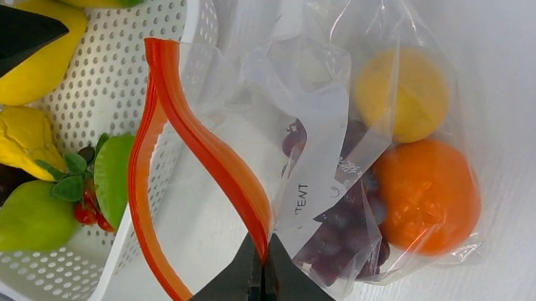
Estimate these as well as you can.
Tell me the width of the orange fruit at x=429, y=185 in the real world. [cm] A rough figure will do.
Roughly 7 cm
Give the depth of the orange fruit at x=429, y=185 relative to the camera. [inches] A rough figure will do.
Roughly 10 in
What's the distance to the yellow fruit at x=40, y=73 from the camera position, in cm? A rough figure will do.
Roughly 35 cm
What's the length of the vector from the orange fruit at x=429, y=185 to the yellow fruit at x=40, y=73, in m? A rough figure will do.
Roughly 0.36 m
